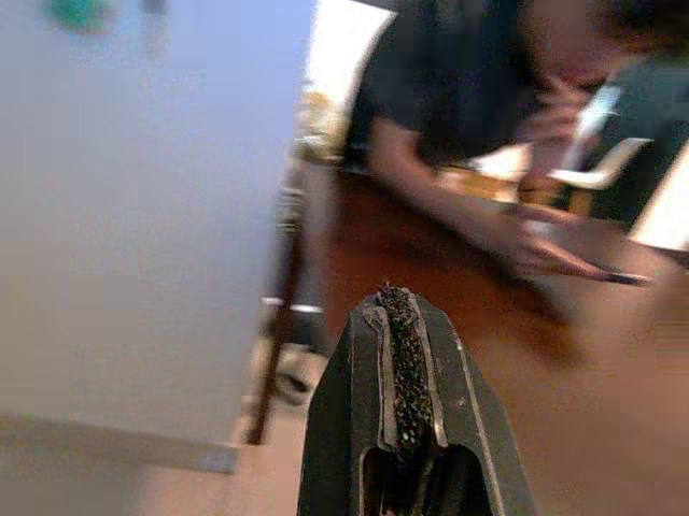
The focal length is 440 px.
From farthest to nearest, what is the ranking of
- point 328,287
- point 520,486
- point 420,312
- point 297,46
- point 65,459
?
point 65,459 > point 297,46 > point 328,287 > point 420,312 > point 520,486

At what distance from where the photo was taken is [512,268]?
496 mm

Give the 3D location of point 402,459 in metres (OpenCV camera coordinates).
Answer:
(0.009, 0.031, 0.065)

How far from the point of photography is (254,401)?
2.770 ft

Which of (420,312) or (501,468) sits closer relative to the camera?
(501,468)

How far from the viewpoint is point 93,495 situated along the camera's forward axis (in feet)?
2.718

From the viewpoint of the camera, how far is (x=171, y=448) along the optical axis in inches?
31.85

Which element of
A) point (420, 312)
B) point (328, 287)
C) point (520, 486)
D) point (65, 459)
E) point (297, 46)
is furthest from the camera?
point (65, 459)

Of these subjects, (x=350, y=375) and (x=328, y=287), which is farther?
(x=328, y=287)

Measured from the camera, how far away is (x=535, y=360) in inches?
14.03

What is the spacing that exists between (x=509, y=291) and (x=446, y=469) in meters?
0.429

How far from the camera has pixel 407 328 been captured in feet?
0.275

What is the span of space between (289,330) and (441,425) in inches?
29.34

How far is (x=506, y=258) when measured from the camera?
0.500 m

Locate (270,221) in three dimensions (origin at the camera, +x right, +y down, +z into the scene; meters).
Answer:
(-0.110, -0.046, 0.647)

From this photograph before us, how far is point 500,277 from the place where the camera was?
49.0cm

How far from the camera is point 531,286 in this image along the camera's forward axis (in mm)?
487

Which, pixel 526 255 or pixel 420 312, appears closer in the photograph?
pixel 420 312

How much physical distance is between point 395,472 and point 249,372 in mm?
750

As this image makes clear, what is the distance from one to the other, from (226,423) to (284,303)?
25.5cm

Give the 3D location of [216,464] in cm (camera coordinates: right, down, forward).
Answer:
(-24.3, 40.4, 82.6)

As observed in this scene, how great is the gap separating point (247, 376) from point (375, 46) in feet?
1.886

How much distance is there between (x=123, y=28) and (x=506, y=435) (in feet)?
2.008
